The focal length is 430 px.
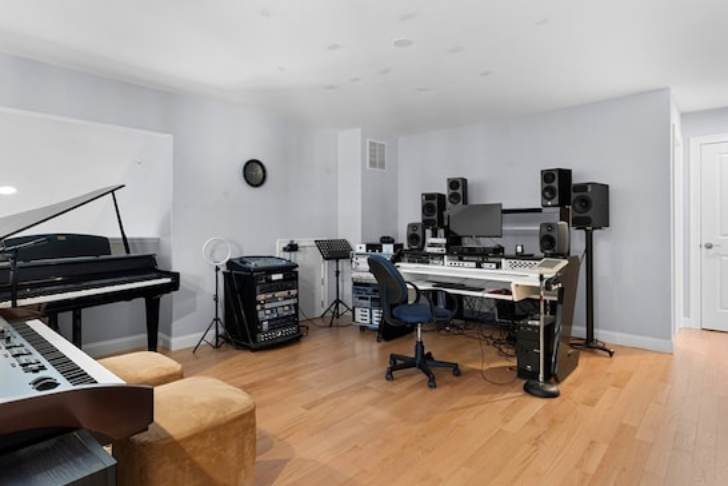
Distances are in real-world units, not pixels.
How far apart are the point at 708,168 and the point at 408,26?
3982mm

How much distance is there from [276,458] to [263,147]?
3306 mm

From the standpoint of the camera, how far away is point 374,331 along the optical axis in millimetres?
4708

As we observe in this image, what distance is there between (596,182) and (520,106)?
1.06 m

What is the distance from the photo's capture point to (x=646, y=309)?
4.07m

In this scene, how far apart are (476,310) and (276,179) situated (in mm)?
2754

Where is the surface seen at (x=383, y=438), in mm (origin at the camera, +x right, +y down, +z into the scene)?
(103, 1073, 2399)

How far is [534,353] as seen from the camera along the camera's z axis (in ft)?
10.4

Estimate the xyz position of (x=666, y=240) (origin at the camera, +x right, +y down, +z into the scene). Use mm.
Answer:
(2723, -23, 3955)

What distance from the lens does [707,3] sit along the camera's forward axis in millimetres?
2394

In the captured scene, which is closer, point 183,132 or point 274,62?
point 274,62

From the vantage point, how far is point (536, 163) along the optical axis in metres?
4.70

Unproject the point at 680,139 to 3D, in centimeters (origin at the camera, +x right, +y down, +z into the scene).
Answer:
(341, -112, 469)

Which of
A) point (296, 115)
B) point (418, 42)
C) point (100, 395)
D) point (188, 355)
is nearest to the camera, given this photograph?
point (100, 395)

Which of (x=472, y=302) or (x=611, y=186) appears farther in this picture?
(x=472, y=302)

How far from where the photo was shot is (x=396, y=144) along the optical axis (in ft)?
19.1

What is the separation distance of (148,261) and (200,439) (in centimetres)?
222

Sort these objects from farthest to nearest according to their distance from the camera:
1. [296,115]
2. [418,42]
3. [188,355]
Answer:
[296,115]
[188,355]
[418,42]

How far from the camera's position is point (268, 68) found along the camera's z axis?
327 cm

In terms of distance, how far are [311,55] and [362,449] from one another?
256 centimetres

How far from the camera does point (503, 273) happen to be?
357 cm

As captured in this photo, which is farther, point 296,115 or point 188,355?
point 296,115
